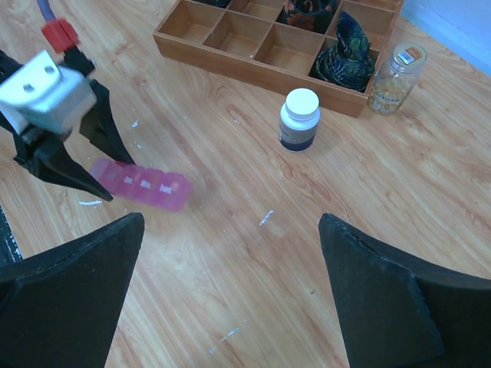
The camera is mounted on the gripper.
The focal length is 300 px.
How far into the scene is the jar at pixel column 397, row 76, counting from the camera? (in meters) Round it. ~0.38 m
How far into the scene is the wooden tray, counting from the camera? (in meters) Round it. ~0.51 m
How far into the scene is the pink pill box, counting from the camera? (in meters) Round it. ~0.32 m
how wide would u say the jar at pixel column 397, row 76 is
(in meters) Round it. ~0.05 m
